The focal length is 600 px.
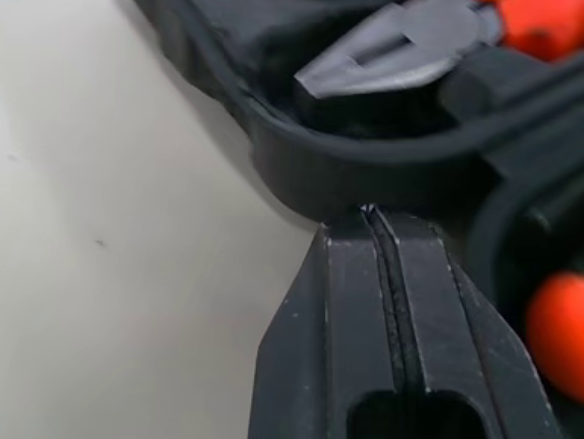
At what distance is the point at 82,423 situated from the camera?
0.314 ft

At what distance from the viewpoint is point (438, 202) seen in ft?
0.350

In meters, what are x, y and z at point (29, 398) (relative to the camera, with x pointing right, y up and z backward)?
(-0.042, -0.029, -0.098)

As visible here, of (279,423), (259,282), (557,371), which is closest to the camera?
(279,423)

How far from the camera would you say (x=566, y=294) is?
9.3 centimetres

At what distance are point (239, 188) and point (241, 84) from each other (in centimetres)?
2.4

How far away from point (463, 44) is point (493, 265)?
0.055m

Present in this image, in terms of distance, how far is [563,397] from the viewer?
9.4cm

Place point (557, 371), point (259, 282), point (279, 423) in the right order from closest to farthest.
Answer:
1. point (279, 423)
2. point (557, 371)
3. point (259, 282)

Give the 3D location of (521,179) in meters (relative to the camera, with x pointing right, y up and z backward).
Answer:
(0.038, 0.007, -0.097)

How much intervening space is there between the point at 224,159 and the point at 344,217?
0.144ft

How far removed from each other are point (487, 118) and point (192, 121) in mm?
68

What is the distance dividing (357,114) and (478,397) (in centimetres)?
7.4

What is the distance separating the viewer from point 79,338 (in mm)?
105

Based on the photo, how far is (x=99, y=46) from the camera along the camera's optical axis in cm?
15.8

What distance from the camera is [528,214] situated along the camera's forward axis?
0.096m

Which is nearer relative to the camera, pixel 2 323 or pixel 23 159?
pixel 2 323

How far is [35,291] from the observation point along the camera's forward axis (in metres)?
0.111

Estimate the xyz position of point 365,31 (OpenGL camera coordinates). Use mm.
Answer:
(16, 40, -126)

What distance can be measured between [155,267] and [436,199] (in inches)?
2.12

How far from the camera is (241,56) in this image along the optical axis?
4.58 inches

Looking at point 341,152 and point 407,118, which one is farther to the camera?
point 407,118

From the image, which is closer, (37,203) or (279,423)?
(279,423)
